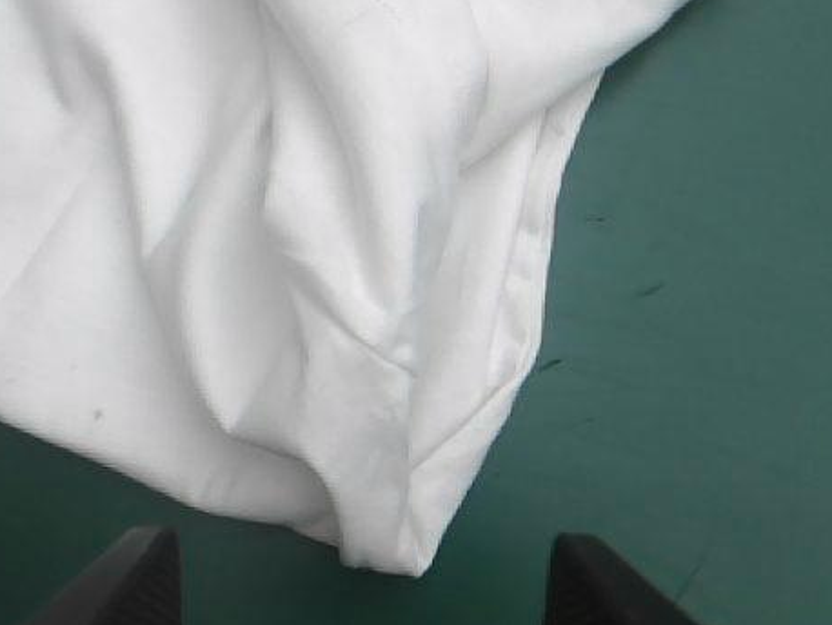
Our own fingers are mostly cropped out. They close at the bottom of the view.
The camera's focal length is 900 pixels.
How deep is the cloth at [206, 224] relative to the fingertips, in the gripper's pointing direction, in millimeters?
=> 114 mm
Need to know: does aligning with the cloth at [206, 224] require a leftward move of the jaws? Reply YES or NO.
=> YES
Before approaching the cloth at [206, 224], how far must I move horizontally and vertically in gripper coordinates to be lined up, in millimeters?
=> 38 mm left, 26 mm up
